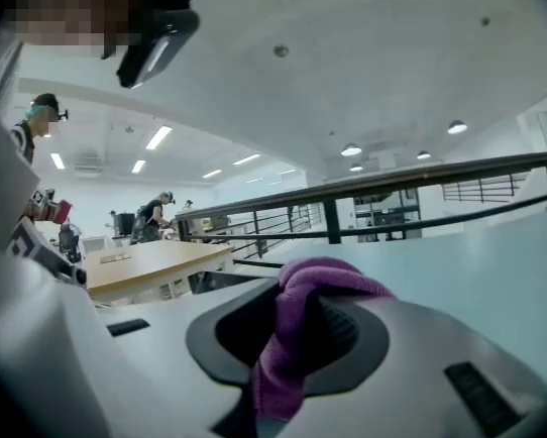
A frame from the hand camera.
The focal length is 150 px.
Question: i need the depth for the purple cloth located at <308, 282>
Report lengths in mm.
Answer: 86mm.

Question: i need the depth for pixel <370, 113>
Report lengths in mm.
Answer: 2688mm.

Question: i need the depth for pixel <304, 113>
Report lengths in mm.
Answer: 2959mm.

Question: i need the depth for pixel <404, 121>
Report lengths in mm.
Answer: 2655mm.

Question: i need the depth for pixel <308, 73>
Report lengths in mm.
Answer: 1926mm.

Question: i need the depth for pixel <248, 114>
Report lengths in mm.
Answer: 2163mm.

